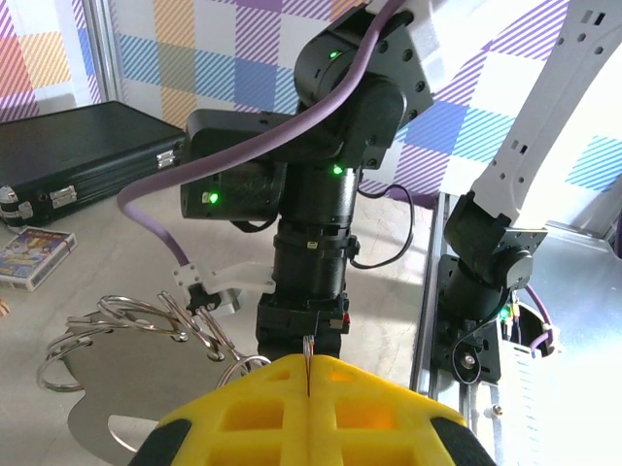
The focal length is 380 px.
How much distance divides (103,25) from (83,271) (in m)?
0.580

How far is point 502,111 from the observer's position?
24.76 inches

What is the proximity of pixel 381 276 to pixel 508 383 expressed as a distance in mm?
189

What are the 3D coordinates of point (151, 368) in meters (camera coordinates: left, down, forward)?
(0.118, 0.102, 0.289)

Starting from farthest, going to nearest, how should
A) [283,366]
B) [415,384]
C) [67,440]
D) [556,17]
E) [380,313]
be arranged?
1. [556,17]
2. [380,313]
3. [415,384]
4. [67,440]
5. [283,366]

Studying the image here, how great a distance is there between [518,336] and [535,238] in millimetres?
149

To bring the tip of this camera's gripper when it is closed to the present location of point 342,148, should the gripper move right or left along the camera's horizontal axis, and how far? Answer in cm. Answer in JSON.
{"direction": "right", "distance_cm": 2.1}

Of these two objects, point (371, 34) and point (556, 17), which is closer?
point (371, 34)

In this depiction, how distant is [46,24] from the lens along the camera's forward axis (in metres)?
0.684

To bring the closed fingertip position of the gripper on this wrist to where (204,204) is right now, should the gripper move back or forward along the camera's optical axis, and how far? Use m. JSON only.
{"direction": "forward", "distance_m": 0.136}

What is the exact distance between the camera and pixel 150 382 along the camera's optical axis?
0.289 meters

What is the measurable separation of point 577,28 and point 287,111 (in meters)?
0.535

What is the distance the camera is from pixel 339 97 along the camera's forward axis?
0.199m

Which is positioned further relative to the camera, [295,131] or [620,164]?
[620,164]

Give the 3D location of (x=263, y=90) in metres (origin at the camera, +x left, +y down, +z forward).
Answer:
(0.082, -0.283, 0.750)

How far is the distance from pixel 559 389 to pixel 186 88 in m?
0.812

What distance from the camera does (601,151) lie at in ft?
1.982

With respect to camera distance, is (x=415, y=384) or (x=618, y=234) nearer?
(x=415, y=384)

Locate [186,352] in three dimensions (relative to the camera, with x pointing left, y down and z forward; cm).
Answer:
(9.1, 9.0, 28.9)

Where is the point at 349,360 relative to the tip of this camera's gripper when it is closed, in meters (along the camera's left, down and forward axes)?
(-0.044, 0.095, 0.301)

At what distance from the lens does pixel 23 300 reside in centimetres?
40.0

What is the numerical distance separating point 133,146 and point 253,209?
43.0 cm

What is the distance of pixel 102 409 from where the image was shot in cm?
29.3

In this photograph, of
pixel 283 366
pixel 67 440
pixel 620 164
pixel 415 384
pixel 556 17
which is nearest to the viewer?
pixel 283 366

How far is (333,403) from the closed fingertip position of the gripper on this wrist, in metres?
0.023

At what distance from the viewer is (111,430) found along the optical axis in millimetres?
304

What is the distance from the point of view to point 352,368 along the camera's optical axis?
3.28 inches
